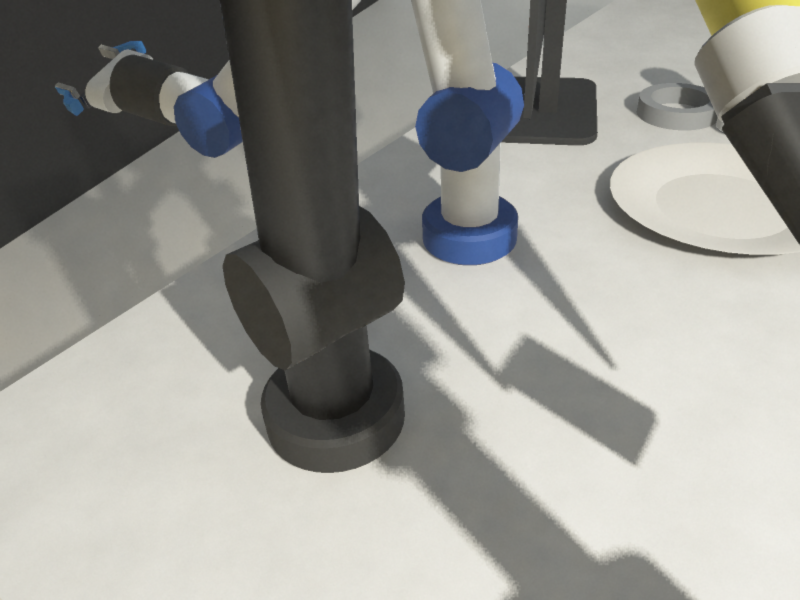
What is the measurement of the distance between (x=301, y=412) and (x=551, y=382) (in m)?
0.203

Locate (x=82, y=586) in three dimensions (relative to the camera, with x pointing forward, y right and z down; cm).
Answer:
(43.3, -20.2, 18.2)

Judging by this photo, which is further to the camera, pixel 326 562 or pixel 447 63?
pixel 447 63

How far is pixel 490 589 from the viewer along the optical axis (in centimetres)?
41.7

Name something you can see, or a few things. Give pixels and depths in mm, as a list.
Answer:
- plate (701, 199): 754 mm

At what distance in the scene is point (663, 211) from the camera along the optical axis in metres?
0.739

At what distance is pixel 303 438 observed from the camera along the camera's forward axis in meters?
0.474

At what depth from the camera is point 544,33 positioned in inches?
34.83

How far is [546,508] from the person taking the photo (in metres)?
0.459

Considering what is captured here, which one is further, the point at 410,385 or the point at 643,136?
the point at 643,136

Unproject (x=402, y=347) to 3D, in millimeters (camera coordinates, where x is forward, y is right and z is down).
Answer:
(595, 2, 41)

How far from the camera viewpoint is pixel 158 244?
250.6cm

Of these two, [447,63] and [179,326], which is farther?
[179,326]

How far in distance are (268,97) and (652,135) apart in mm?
700

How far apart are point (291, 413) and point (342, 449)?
0.159 feet

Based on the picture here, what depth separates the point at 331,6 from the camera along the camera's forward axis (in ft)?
1.018

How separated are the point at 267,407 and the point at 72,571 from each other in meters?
0.161

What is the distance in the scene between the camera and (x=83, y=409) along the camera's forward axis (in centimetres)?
55.7
